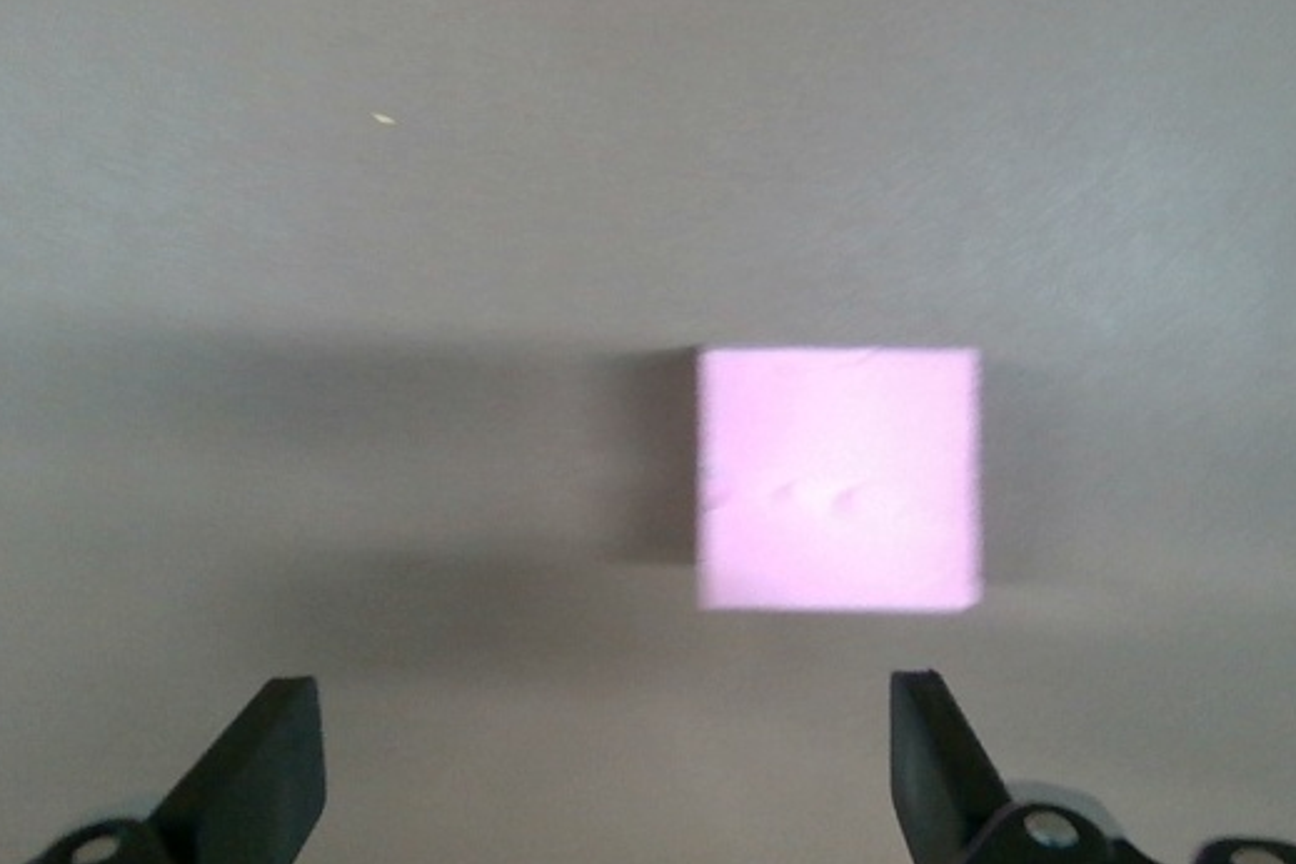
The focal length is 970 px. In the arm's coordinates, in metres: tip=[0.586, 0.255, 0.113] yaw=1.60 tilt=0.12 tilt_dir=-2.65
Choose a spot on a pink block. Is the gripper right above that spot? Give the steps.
Pink block: at (835, 453)
Spot straight below the gripper: (653, 536)
Offset right in the image ≈ 0.046 m
Offset up in the image ≈ 0.031 m
Image right, in the arm's axes = (cos(yaw), sin(yaw)) = (cos(1.60), sin(1.60)) = (-0.029, 1.000)
Image up, in the arm's axes = (-sin(yaw), cos(yaw)) = (-1.000, -0.029)
Move = offset right × image right + offset up × image up = 0.046 × (-0.029, 1.000) + 0.031 × (-1.000, -0.029) = (-0.032, 0.045) m
New position = tip + move = (0.586, 0.255) + (-0.032, 0.045) = (0.554, 0.300) m
Distance to move = √((-0.032)² + 0.045²) = 0.055 m
Lined up (within 0.02 m)? 0.055 ≥ 0.02, so no
